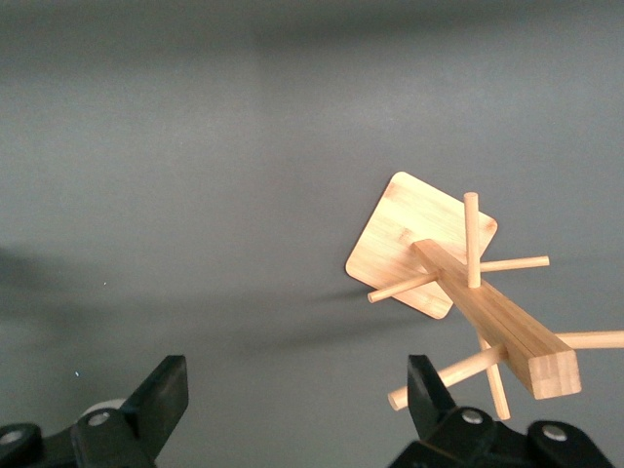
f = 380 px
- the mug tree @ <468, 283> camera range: 0.313 m
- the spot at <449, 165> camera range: 0.507 m
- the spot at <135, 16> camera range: 0.500 m
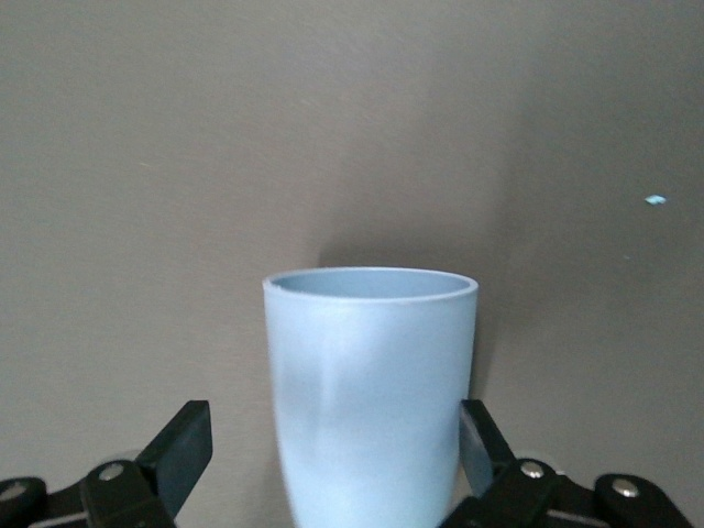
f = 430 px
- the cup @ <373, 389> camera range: 0.136 m
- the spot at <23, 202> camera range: 0.207 m
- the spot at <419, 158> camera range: 0.193 m
